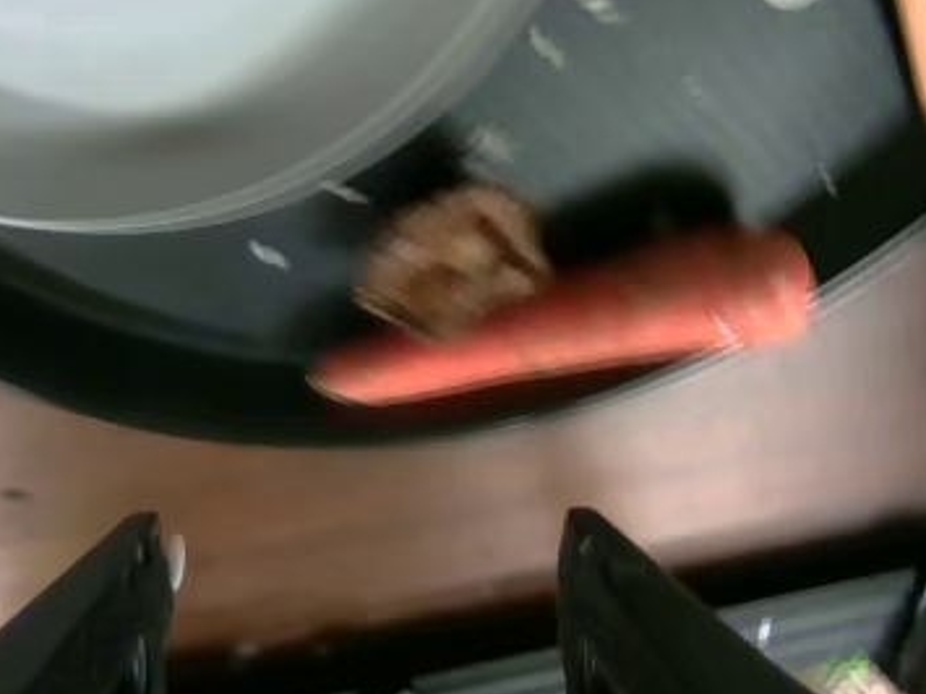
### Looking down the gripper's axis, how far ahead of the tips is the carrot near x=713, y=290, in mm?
115

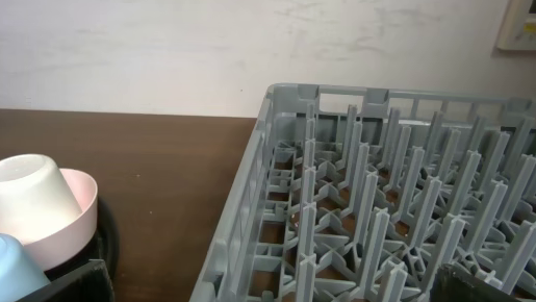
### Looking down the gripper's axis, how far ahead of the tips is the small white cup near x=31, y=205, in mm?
178

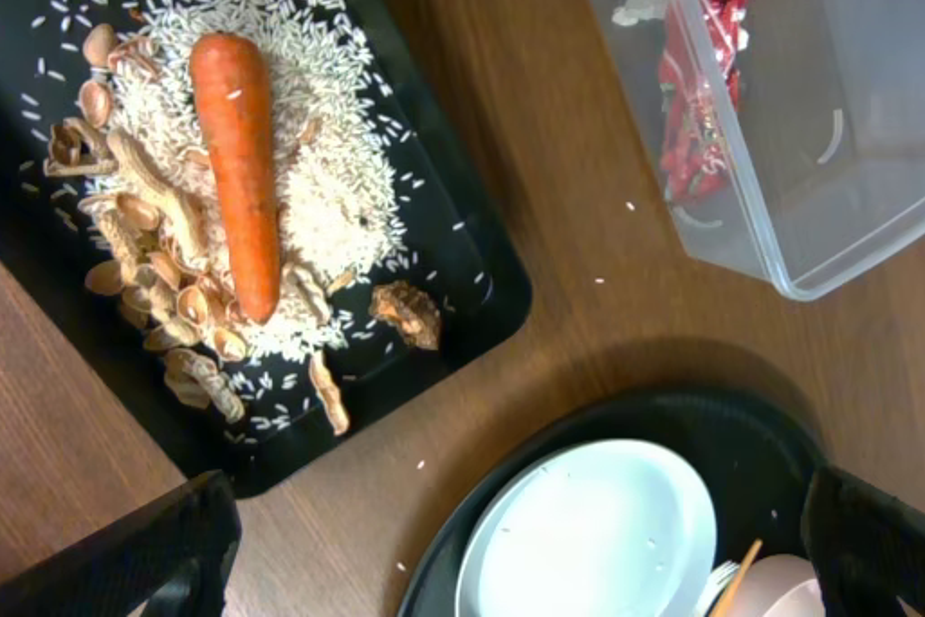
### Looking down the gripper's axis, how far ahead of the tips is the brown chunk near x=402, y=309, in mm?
201

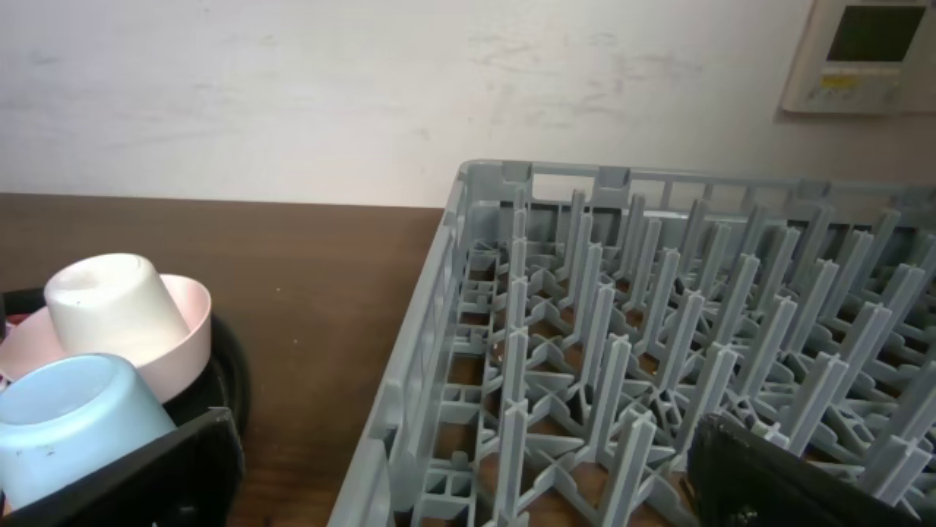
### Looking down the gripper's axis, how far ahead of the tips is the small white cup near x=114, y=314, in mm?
175

